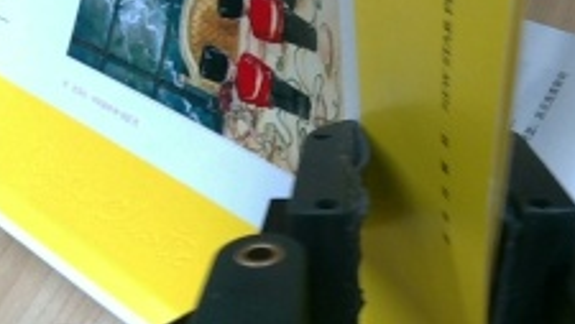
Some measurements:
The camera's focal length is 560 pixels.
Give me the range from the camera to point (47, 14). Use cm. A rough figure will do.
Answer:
22 cm or so.
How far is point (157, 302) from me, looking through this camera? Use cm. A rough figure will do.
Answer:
I'd say 17 cm.
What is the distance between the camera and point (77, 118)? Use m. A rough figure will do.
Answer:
0.20 m or so.
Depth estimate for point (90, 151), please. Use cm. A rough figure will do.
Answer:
20 cm.
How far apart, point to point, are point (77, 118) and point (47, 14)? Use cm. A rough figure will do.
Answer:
It comes to 4 cm.
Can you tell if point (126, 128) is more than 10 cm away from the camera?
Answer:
yes
